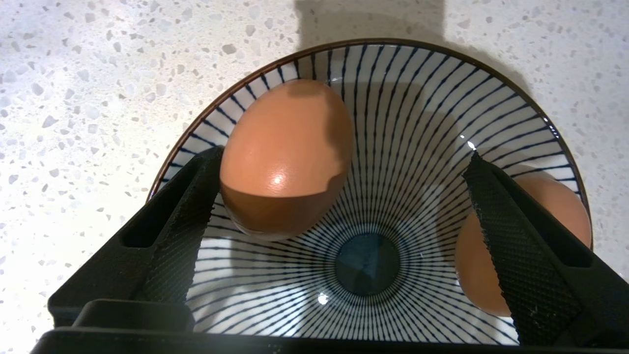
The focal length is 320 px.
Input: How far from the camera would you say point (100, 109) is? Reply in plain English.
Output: About 5.3 inches.
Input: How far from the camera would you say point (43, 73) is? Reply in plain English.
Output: About 5.1 inches from the camera.
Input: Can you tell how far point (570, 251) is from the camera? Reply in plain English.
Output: Somewhere near 3.1 inches.
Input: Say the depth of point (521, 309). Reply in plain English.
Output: That's 3.3 inches.
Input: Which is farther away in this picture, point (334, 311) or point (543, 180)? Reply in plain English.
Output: Point (334, 311) is the farther one.
